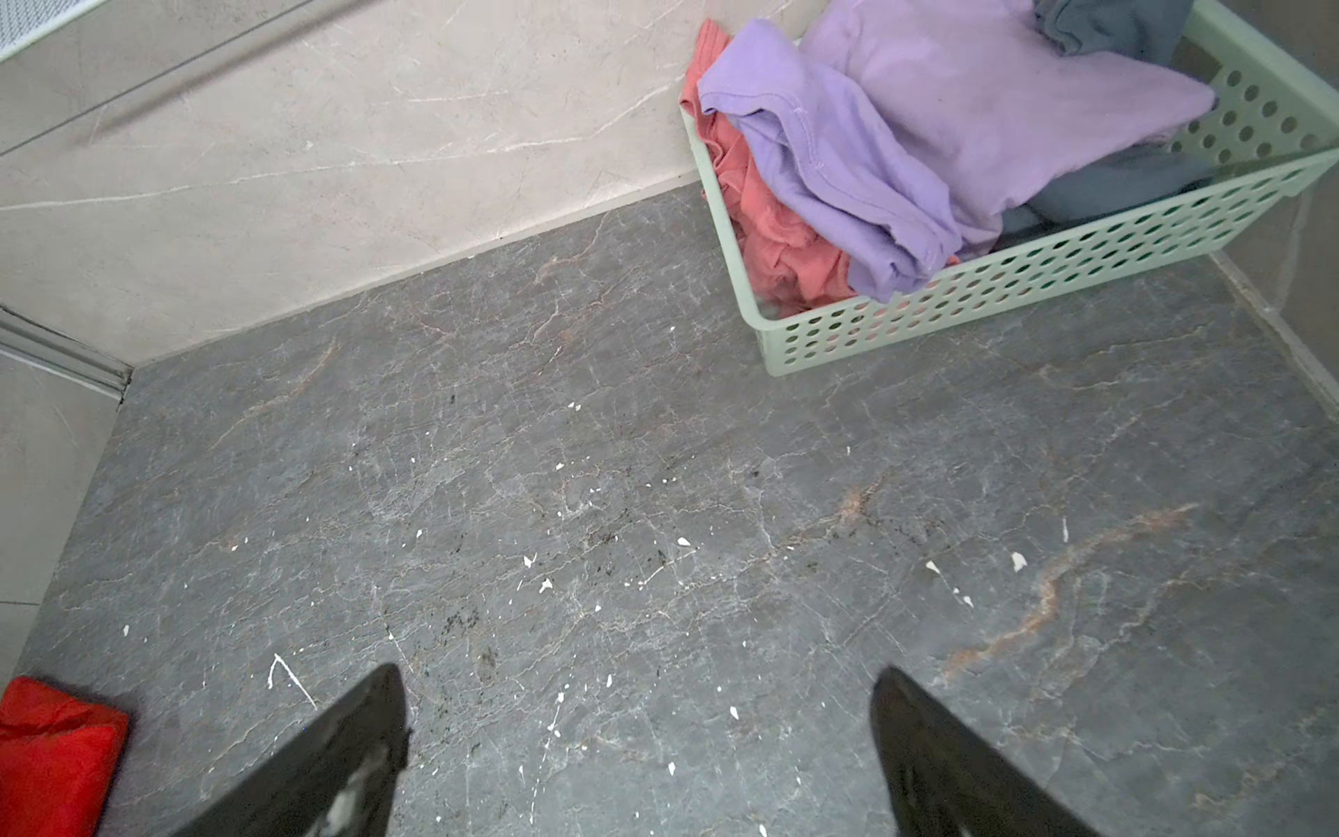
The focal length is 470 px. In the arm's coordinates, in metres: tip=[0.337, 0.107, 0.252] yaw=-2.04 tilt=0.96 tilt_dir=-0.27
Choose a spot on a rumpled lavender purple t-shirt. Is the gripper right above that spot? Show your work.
Rumpled lavender purple t-shirt: at (942, 109)
Spot straight below the gripper: (737, 673)
Error right in the image: about 0.180 m
Error up in the image: about 0.323 m
Image right, in the arm's axes = (cos(yaw), sin(yaw)) = (cos(-2.04), sin(-2.04)) = (-0.452, -0.892)
Image up, in the arm's axes = (-sin(yaw), cos(yaw)) = (0.892, -0.452)
Move = error right * image right + error up * image up = 0.180 * (-0.452, -0.892) + 0.323 * (0.892, -0.452) = (0.207, -0.307) m
Goal = tip + move = (0.337, 0.107) + (0.207, -0.307) = (0.544, -0.200) m
Length of the move = sqrt(0.207^2 + (-0.307)^2) = 0.370 m
Lined up (within 0.02 m)? 0.370 >= 0.02, so no
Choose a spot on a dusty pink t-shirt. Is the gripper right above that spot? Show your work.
Dusty pink t-shirt: at (775, 232)
Spot straight below the gripper: (737, 673)
Error right in the image: about 0.059 m
Error up in the image: about 0.261 m
Image right, in the arm's axes = (cos(yaw), sin(yaw)) = (cos(-2.04), sin(-2.04)) = (-0.452, -0.892)
Image up, in the arm's axes = (-sin(yaw), cos(yaw)) = (0.892, -0.452)
Move = error right * image right + error up * image up = 0.059 * (-0.452, -0.892) + 0.261 * (0.892, -0.452) = (0.206, -0.171) m
Goal = tip + move = (0.337, 0.107) + (0.206, -0.171) = (0.543, -0.064) m
Length of the move = sqrt(0.206^2 + (-0.171)^2) = 0.268 m
Lined up (within 0.02 m)? 0.268 >= 0.02, so no
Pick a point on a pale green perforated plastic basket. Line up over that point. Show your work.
Pale green perforated plastic basket: at (1015, 290)
Spot straight below the gripper: (737, 673)
Error right in the image: about 0.213 m
Error up in the image: about 0.217 m
Image right, in the arm's axes = (cos(yaw), sin(yaw)) = (cos(-2.04), sin(-2.04)) = (-0.452, -0.892)
Image up, in the arm's axes = (-sin(yaw), cos(yaw)) = (0.892, -0.452)
Move = error right * image right + error up * image up = 0.213 * (-0.452, -0.892) + 0.217 * (0.892, -0.452) = (0.097, -0.288) m
Goal = tip + move = (0.337, 0.107) + (0.097, -0.288) = (0.434, -0.181) m
Length of the move = sqrt(0.097^2 + (-0.288)^2) = 0.304 m
Already lined up (within 0.02 m)? 0.304 >= 0.02, so no
